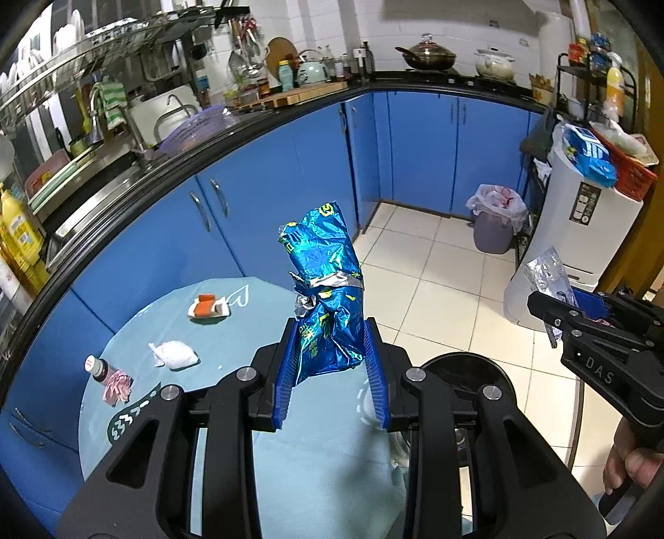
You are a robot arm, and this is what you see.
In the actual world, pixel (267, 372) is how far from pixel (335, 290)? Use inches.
approx 1.9 inches
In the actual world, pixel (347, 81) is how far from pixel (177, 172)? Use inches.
approx 53.7 inches
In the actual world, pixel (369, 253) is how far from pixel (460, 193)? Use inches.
approx 25.1 inches
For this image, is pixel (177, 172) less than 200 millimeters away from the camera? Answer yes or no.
No
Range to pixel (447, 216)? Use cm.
I'd say 146.3 centimeters.
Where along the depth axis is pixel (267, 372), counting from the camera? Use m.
Maybe 0.080 meters.
